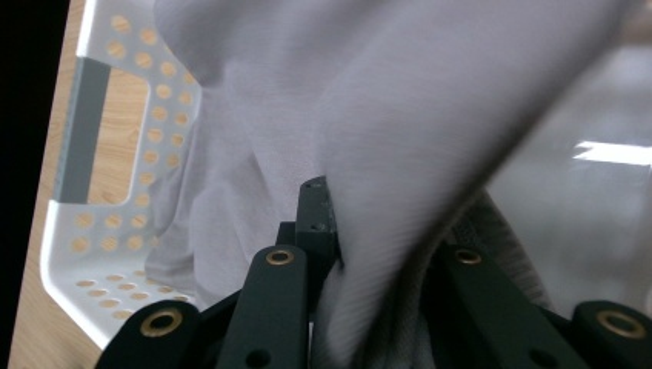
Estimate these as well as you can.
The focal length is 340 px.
Work out how far the point at (100, 20) is from the camera's viewpoint. [metres]

The range from the camera to the point at (100, 20) is 0.179 m.

Determine whether the point at (399, 351) is positioned at a distance of less than 0.05 m from the camera. Reply YES or NO.

NO

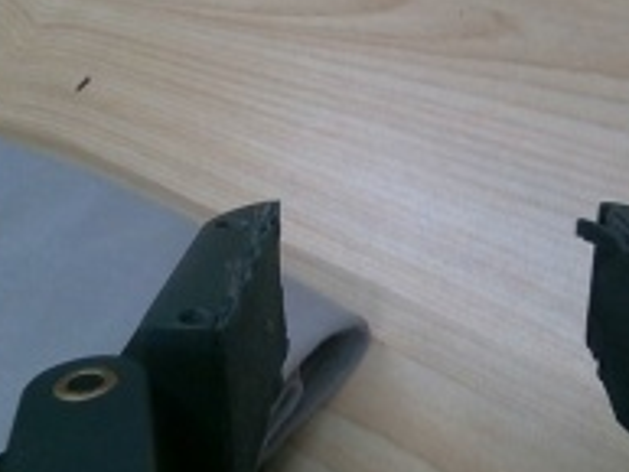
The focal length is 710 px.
Work out how far the point at (461, 118) is from the camera's viewpoint. [metres]

The range from the camera to the point at (461, 118) is 0.185 m.

Determine whether the point at (60, 359) is positioned at a distance of less than 0.5 m from the camera. Reply YES or NO.

YES

